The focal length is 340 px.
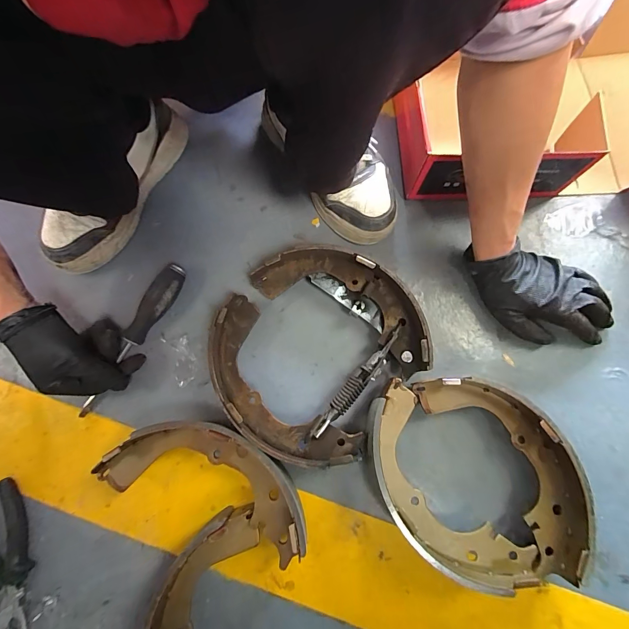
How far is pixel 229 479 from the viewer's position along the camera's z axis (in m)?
0.395

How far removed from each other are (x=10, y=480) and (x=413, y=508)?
0.458 m

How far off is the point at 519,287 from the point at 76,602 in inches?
24.42

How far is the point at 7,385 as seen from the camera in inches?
16.44

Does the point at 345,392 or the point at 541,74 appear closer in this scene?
the point at 541,74

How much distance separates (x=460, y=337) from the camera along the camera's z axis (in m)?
0.442

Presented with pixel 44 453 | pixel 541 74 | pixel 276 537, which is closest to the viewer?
pixel 541 74

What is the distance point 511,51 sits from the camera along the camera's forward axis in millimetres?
266

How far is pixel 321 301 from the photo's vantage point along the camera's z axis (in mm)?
453

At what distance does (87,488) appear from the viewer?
1.280ft

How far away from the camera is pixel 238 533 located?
0.354 metres

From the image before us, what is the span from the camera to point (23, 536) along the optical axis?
14.75 inches

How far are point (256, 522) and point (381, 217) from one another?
0.382 metres

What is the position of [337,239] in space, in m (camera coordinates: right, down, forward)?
(0.032, -0.108, 0.480)

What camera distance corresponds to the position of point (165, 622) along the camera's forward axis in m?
0.331

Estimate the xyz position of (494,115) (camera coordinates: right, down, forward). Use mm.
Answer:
(169, -187, 318)

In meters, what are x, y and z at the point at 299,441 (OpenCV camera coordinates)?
(-0.017, 0.143, 0.378)

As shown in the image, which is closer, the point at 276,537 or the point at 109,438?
the point at 276,537

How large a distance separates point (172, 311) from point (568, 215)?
0.575 m

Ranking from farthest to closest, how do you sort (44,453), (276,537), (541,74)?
(44,453) → (276,537) → (541,74)

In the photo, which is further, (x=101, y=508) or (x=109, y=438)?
(x=109, y=438)

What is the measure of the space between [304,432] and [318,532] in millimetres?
113

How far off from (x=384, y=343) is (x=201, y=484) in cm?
27.4
